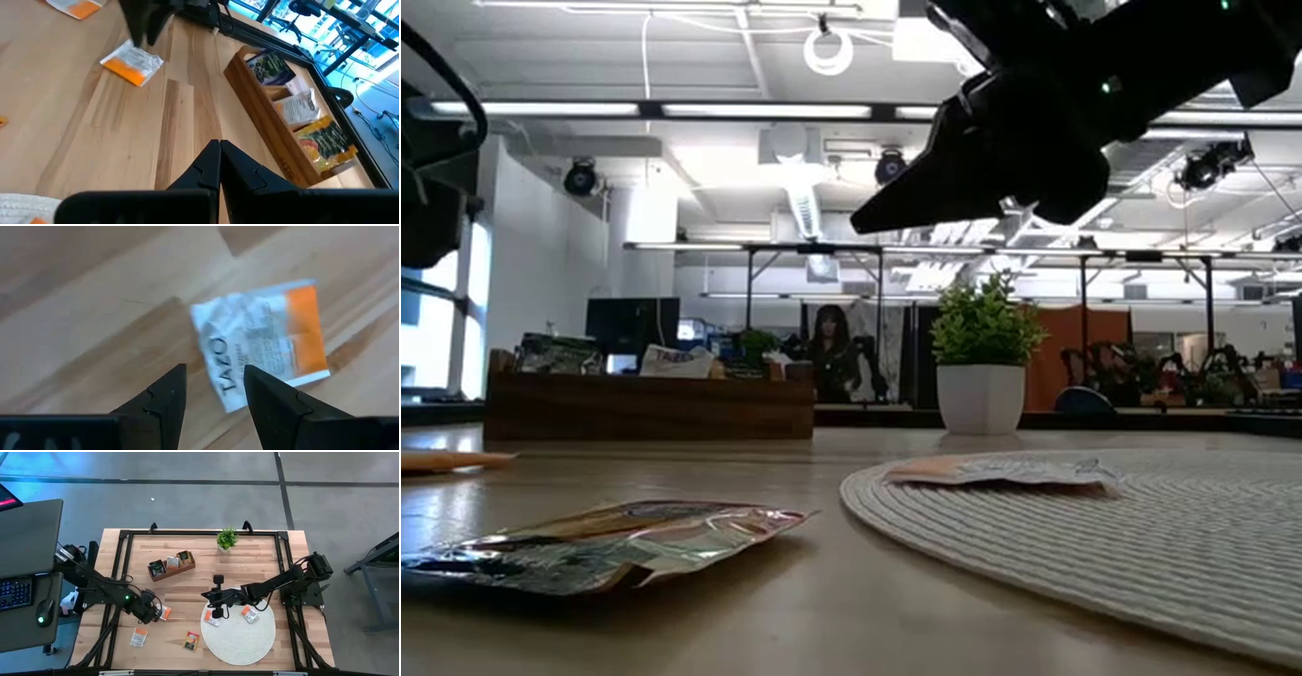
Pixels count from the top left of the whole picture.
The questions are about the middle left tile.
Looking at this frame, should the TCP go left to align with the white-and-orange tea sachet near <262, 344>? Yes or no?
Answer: no
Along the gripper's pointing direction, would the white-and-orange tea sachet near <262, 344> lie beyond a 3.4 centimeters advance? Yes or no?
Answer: no
